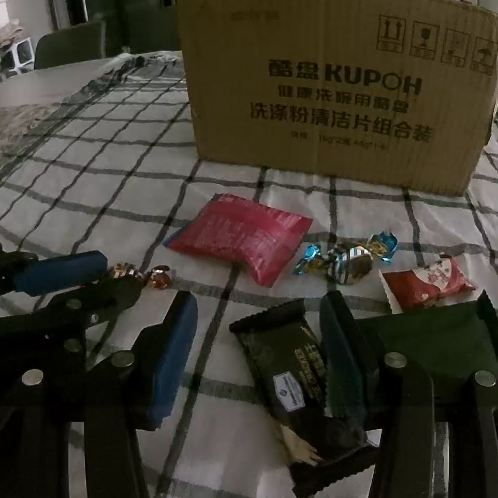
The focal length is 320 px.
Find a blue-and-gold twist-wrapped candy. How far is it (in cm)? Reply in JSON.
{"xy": [347, 263], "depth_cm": 16.8}
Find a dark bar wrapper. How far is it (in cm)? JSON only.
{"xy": [326, 450], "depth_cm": 10.0}
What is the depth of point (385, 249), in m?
0.177
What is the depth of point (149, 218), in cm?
22.3
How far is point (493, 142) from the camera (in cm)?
29.8
